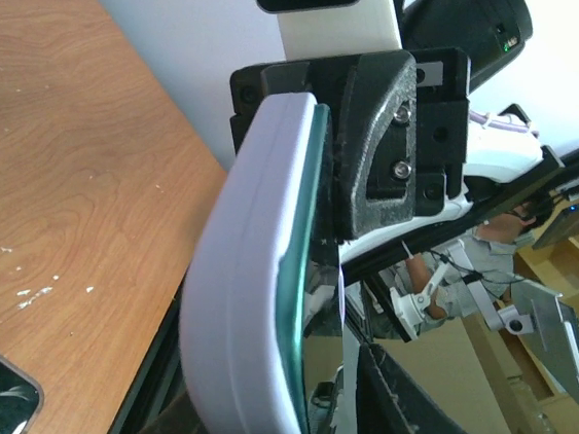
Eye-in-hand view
For this image, determine the depth of the surface at (7,175). Measure in mm.
The depth is 339 mm.

How far back from the lens is the surface at (48,297)? Measure in mm.
About 318 mm from the camera.

So how far away from us is the surface at (240,53) in this picture? Measure in mm.
Estimated at 698 mm.

Please compare the surface at (34,91) and the surface at (45,423) and say which is nearer to the camera.
Looks like the surface at (45,423).

how about the surface at (116,315), is it farther than 200 mm from the camera
True or false?
true

How far is the surface at (480,1) from where the picture was taken? Measure in mm.
I'd estimate 203 mm.

